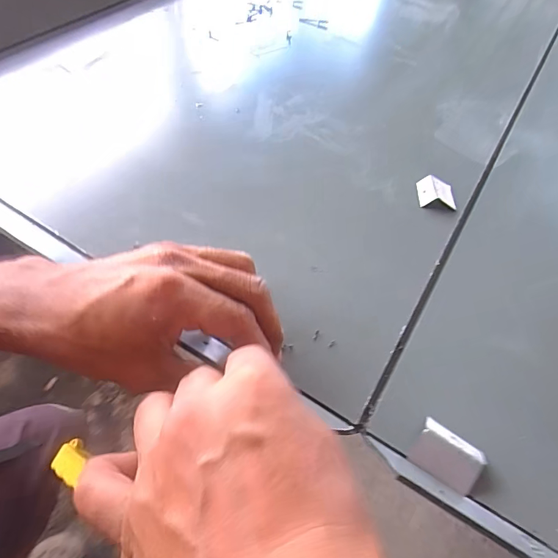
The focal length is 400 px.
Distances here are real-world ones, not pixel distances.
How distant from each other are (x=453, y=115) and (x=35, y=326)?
416mm

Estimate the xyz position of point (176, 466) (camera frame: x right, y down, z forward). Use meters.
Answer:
(-0.033, 0.060, 0.127)

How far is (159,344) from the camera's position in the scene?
0.637ft

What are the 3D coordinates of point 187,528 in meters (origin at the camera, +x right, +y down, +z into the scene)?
(-0.027, 0.073, 0.118)

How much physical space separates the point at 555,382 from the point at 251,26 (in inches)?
19.91

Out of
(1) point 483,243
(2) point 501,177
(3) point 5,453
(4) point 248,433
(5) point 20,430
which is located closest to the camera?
(4) point 248,433

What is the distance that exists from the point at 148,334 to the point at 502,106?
43.3 cm

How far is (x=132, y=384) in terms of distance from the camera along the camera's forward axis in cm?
20.3

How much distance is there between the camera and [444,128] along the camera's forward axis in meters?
0.40

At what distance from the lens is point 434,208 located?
0.33 m

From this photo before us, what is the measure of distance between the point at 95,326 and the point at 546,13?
0.76 metres

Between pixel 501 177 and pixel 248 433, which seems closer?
pixel 248 433

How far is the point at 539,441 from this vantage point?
9.91 inches

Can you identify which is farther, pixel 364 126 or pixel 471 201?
pixel 364 126

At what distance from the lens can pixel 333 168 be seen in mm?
353

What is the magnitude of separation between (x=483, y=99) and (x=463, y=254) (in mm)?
228

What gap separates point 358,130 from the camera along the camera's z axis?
38.5cm

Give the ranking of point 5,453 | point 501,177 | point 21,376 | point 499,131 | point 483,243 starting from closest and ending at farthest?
point 483,243
point 501,177
point 499,131
point 5,453
point 21,376

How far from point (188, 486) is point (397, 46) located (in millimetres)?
542

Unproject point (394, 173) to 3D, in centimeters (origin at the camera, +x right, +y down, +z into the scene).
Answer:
(10.2, -9.4, 35.3)

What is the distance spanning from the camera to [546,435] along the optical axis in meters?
0.25

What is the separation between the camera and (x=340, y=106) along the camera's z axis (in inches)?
15.93
